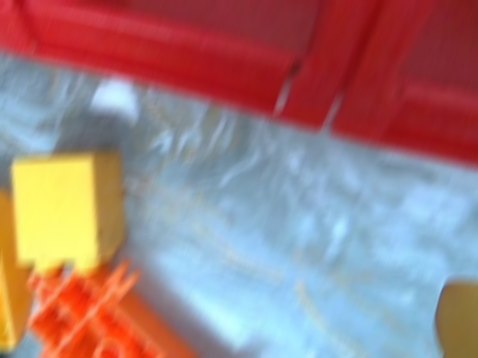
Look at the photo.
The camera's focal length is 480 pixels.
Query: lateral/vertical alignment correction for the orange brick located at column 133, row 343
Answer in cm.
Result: 2.5 left and 7.9 down
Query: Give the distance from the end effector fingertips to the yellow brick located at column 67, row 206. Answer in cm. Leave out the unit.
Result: 9.2
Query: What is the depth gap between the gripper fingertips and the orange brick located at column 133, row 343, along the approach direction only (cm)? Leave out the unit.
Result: 5.9
